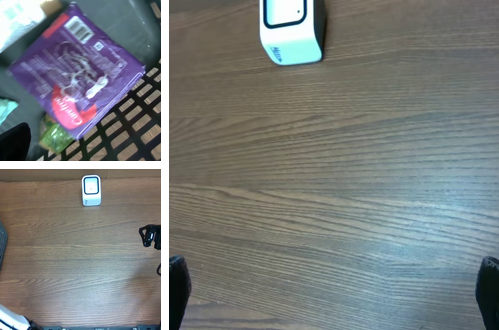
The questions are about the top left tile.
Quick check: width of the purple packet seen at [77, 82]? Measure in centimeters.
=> Best guess: 12.0 centimeters.
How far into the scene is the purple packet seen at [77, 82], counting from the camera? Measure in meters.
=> About 0.174 meters.
